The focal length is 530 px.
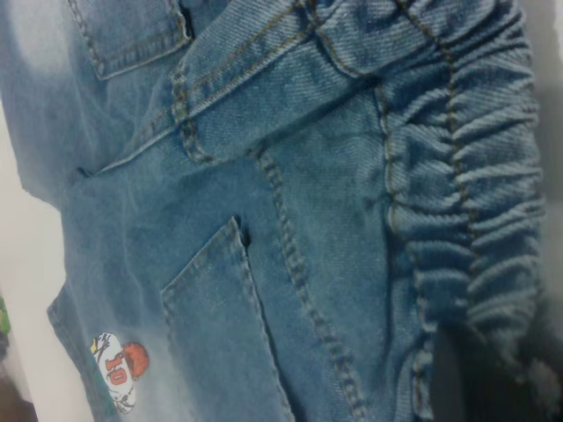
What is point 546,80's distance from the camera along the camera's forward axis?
123 mm

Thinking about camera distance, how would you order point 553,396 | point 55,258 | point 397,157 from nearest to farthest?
point 553,396 → point 397,157 → point 55,258

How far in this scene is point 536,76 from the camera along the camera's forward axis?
0.125 metres

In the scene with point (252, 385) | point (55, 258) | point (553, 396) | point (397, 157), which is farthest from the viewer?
point (55, 258)

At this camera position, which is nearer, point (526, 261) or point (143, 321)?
point (526, 261)

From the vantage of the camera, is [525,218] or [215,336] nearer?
[525,218]

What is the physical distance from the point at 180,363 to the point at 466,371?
24.7 cm

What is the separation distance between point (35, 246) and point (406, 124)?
20.47 inches

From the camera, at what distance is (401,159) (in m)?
0.148

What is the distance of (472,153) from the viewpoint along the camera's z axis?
13.8 centimetres

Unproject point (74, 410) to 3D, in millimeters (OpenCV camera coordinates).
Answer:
(-222, 212, 590)

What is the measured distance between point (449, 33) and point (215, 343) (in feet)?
0.652

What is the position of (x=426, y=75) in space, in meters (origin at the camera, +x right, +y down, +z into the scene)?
(0.038, -0.036, 0.137)

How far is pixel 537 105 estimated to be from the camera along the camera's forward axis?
127mm

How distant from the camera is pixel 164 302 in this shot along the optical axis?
30.7 centimetres

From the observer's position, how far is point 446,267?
5.75 inches

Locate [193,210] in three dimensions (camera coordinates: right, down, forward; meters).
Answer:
(-0.039, -0.003, 0.250)

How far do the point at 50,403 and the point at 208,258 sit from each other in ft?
1.832

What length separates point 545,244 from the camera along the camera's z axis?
128 mm

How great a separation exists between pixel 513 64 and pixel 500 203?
0.034 m

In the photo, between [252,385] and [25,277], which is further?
[25,277]

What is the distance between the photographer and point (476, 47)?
0.129 meters

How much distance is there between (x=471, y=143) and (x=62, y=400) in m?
0.629
